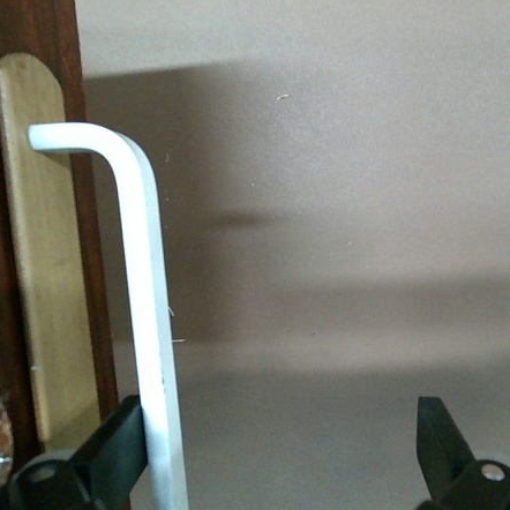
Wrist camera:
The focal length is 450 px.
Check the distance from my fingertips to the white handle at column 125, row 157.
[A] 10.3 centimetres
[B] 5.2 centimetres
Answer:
A
